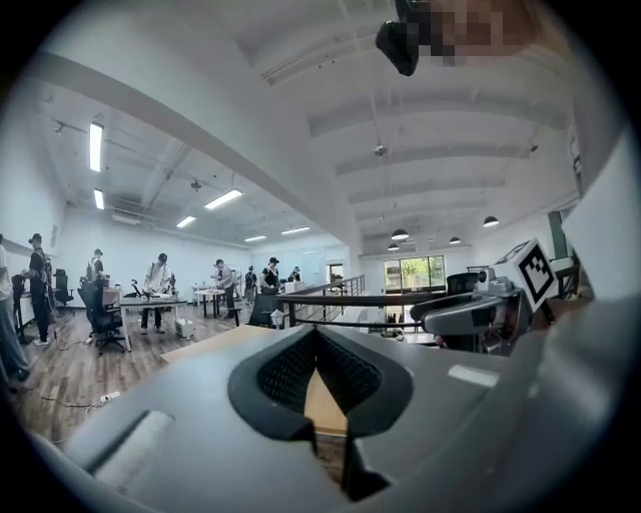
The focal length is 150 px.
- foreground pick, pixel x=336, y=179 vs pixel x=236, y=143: Pixel x=236, y=143
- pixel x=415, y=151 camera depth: 3.1 meters
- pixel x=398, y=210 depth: 5.9 meters
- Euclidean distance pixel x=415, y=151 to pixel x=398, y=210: 3.0 meters
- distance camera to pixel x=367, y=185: 4.5 meters
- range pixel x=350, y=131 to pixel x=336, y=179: 1.5 meters
